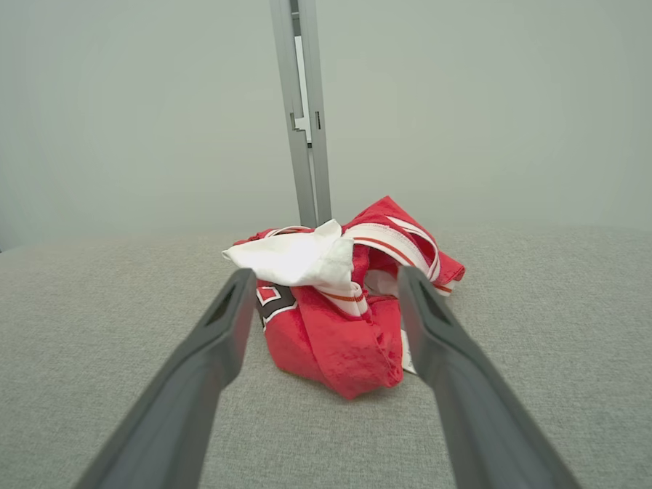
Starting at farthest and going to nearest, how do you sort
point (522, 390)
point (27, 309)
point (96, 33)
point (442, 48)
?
point (96, 33) → point (442, 48) → point (27, 309) → point (522, 390)

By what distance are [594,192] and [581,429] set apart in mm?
671

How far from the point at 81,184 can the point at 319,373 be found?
94.0 cm

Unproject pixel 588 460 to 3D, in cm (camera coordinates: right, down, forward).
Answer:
(15.1, 12.4, 20.2)

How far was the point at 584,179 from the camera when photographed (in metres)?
0.72

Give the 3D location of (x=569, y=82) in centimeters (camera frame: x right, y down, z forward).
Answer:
(43.9, -29.2, 64.9)

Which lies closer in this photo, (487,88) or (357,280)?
(357,280)

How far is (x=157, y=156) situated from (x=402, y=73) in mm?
573

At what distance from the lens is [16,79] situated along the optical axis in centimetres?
79.8

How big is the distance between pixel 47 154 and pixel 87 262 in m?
0.60

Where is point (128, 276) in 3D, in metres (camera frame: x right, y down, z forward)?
(-0.242, 0.040, 0.429)

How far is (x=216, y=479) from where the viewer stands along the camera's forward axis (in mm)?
209

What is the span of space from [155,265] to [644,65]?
0.86m

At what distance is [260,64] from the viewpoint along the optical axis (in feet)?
2.33

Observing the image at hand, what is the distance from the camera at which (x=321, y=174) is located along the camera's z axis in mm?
792

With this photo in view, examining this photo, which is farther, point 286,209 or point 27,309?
point 286,209

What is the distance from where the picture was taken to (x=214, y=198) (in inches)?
33.72

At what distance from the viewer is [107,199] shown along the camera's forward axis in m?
0.90

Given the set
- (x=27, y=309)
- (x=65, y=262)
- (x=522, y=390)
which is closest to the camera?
(x=522, y=390)

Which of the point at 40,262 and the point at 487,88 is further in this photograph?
the point at 487,88

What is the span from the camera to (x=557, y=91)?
0.66 m

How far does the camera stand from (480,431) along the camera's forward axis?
0.06 m

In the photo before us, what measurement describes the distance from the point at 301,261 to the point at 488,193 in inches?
24.00
